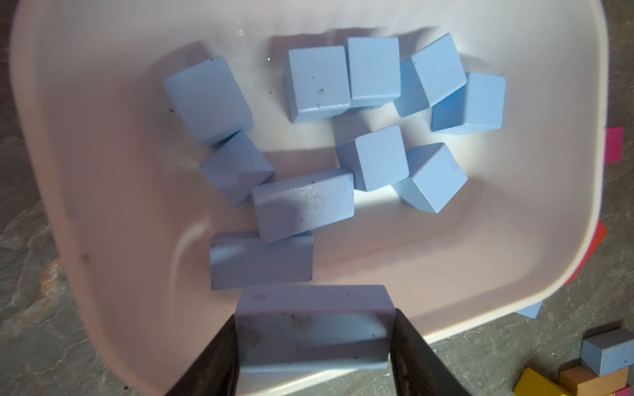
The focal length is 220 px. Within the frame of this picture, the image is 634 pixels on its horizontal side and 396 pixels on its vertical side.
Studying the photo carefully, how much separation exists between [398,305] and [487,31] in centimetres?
16.4

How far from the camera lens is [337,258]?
0.158m

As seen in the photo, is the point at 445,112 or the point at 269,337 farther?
the point at 445,112

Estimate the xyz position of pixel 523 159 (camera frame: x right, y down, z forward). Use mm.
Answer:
(138, -23, 147)

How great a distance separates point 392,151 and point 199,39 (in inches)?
4.42

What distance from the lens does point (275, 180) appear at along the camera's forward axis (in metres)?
0.144

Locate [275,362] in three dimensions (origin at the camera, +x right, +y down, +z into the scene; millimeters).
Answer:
(-15, 60, 86)

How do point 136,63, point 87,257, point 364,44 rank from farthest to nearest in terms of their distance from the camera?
point 364,44, point 136,63, point 87,257

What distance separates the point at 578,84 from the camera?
4.69 inches

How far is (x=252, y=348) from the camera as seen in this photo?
0.084 m

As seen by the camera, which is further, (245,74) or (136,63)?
(245,74)

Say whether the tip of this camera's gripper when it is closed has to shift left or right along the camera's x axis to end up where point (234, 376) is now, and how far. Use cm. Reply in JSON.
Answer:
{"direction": "left", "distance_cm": 3.0}

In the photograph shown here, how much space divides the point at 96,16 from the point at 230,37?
53mm

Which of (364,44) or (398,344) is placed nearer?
(398,344)

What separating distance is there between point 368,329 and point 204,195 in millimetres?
111

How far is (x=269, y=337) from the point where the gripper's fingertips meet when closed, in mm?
21

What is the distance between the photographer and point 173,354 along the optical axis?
0.092 m

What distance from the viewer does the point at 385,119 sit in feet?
0.510

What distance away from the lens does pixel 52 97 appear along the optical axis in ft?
0.227

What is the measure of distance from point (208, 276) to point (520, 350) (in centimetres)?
29.2

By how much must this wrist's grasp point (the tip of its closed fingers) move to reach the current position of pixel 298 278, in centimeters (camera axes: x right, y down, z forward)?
(-1.0, -0.2, 4.3)

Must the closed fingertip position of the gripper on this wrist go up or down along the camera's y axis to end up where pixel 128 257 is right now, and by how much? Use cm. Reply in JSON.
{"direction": "up", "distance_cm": 2.7}

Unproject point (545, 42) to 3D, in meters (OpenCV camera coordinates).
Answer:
(0.129, -0.081, 0.124)

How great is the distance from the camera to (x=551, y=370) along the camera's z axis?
229 mm

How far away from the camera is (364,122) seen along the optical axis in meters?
0.152

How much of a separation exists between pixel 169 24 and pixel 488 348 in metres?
0.321

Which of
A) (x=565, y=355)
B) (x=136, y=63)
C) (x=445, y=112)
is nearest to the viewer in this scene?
(x=136, y=63)
